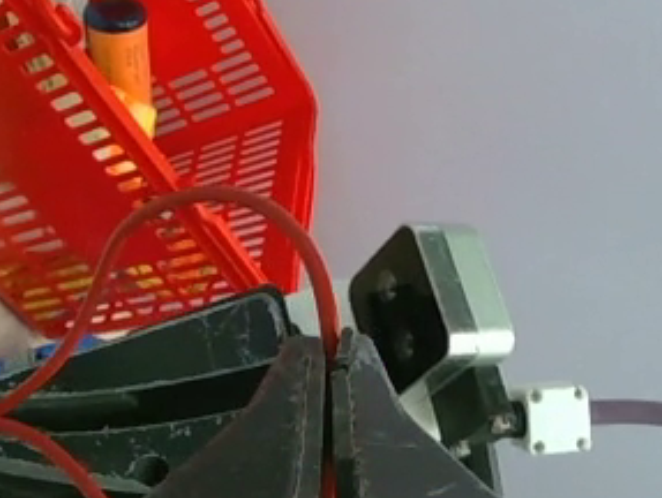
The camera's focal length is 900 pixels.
which nearer pixel column 644, row 234 vs pixel column 305, row 425:
pixel column 305, row 425
depth gap pixel column 68, row 254 vs pixel column 227, row 406:
18 inches
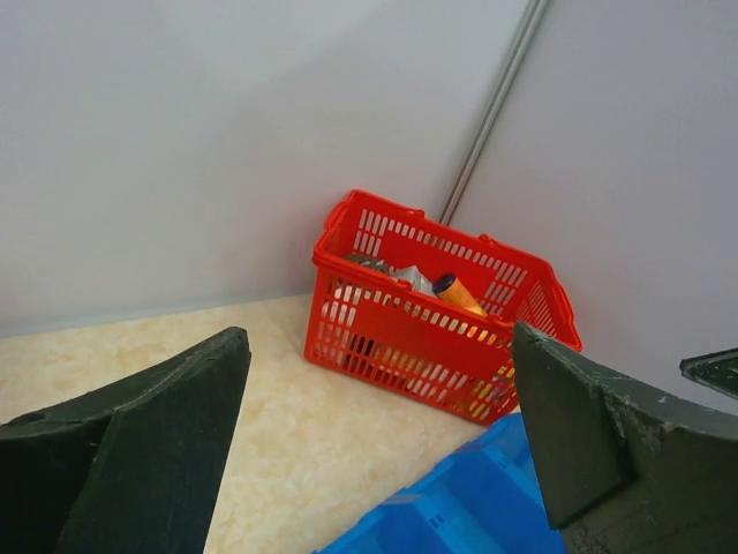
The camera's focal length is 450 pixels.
which nearer pixel column 394, row 274 vs pixel column 617, row 477:
pixel column 617, row 477
depth gap pixel column 594, row 211 vs pixel column 224, row 483:
11 inches
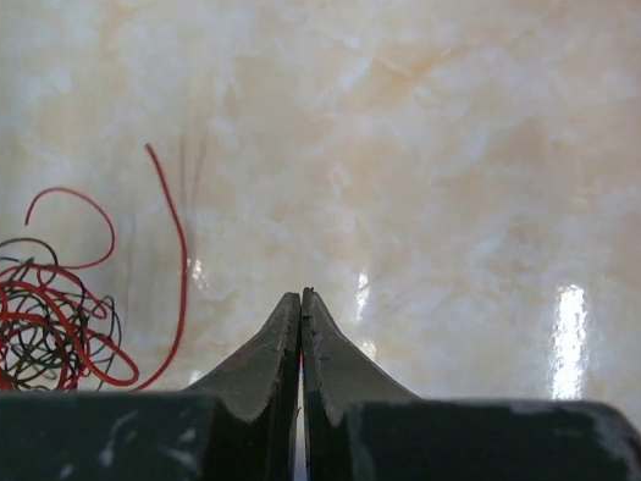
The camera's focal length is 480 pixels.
which nearer pixel column 70, row 224 vs pixel column 518, row 55:
pixel column 518, row 55
depth gap pixel column 156, row 173 vs pixel column 625, row 142:
2 inches
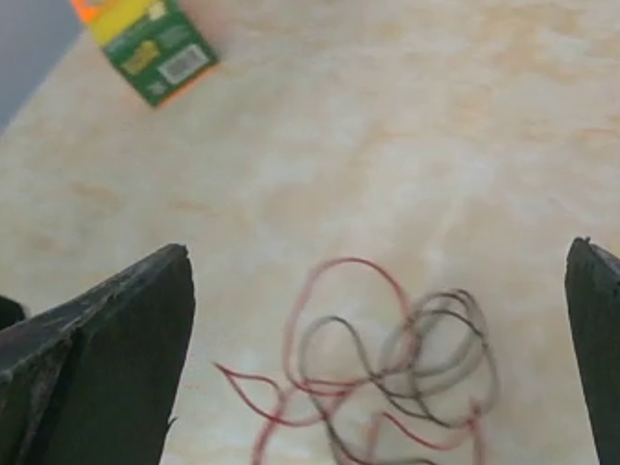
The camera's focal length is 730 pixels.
which nearer pixel column 609, row 47 vs pixel column 82, row 460:
pixel column 82, row 460
depth gap pixel column 321, row 87 vs pixel column 513, row 462:
7 inches
